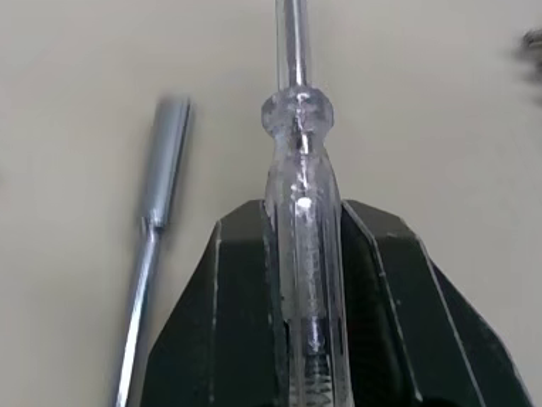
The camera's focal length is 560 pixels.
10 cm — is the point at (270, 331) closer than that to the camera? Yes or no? Yes.
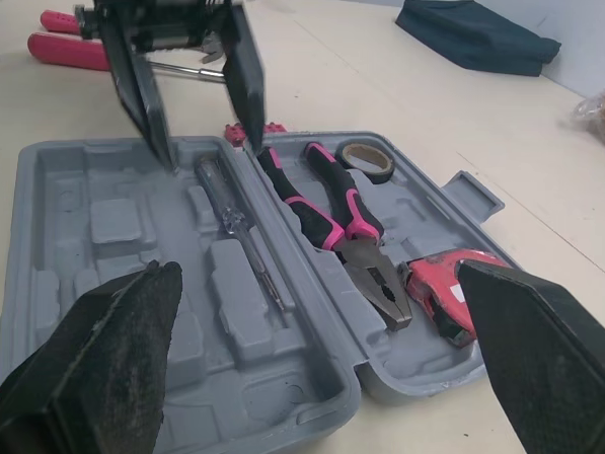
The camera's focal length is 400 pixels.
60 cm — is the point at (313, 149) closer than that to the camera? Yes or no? Yes.
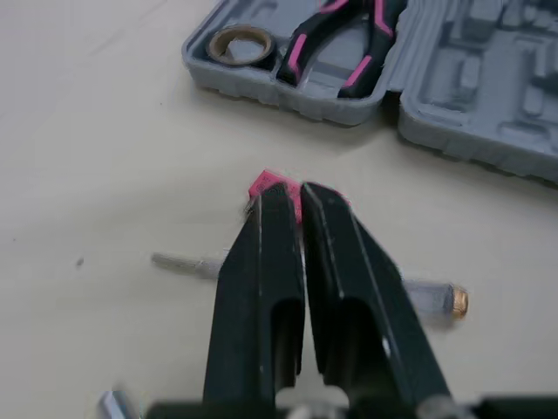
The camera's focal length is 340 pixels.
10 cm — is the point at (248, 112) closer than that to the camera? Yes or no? No.
